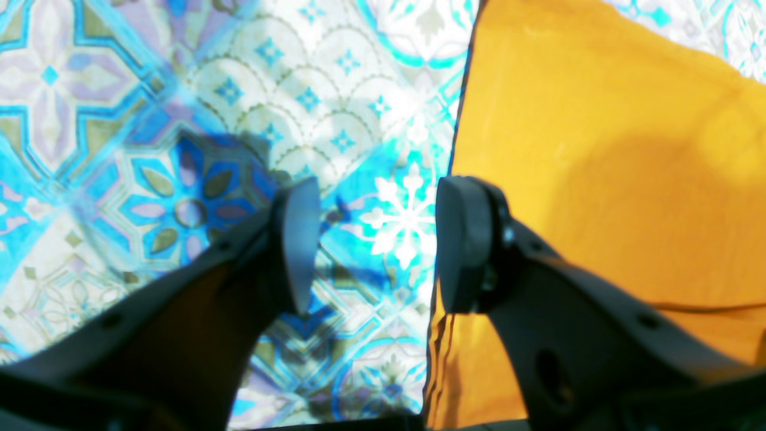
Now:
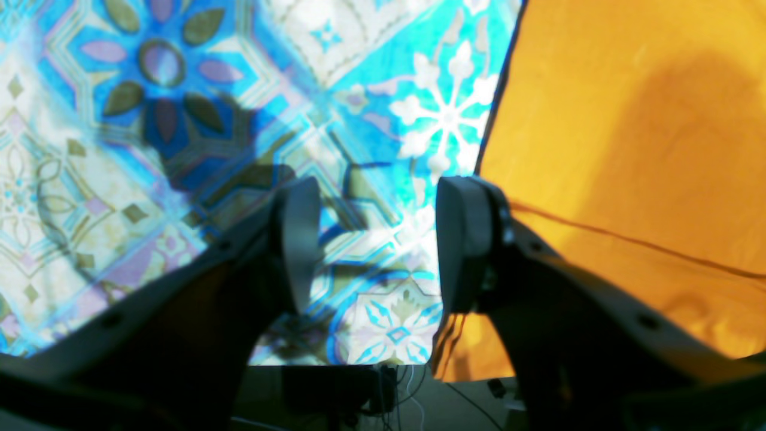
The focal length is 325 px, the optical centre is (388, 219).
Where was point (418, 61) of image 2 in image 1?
[379, 182]
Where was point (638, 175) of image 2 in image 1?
[580, 240]
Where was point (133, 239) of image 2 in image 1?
hidden
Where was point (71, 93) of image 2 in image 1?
[126, 240]
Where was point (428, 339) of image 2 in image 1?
[418, 393]
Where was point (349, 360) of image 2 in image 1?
[352, 416]
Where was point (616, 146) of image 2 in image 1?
[555, 221]
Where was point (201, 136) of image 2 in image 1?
hidden
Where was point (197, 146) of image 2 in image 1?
hidden
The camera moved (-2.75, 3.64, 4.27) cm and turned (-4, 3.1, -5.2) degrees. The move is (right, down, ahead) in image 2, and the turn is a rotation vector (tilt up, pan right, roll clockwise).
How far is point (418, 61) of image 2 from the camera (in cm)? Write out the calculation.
In image 1: (379, 182)
Lens distortion: small
Corrected for the turn = (379, 182) rotated by (4, -3.1, 5.2) degrees = (366, 157)
Shift in y = 157 - 61 = 96 px
Pixels from centre = 157 - 219 = -62 px
Depth = (focal length * move down - pixels from centre * move ahead) / shift = (325 * 3.64 - (-62) * 4.27) / 96 = (1183 - (-264.74)) / 96 = 1447.74 / 96 = 15.1 cm
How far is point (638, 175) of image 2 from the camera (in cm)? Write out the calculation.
In image 1: (580, 240)
Lens distortion: small
Corrected for the turn = (580, 240) rotated by (4, -3.1, 5.2) degrees = (555, 233)
Shift in x = 555 - 638 = -83 px
Pixels from centre = 555 - 388 = 167 px
Depth = (focal length * move right - pixels from centre * move ahead) / shift = (325 * (-2.75) - 167 * 4.27) / (-83) = (-893.75 - 713.09) / (-83) = -1606.84 / (-83) = 19.4 cm
